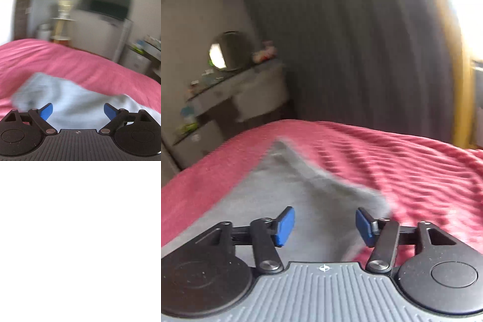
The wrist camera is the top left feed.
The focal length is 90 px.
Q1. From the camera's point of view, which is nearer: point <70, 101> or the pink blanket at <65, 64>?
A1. point <70, 101>

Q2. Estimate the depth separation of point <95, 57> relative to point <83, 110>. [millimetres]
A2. ~316 mm

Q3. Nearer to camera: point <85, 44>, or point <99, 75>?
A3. point <99, 75>

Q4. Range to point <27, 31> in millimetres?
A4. ~2060 mm

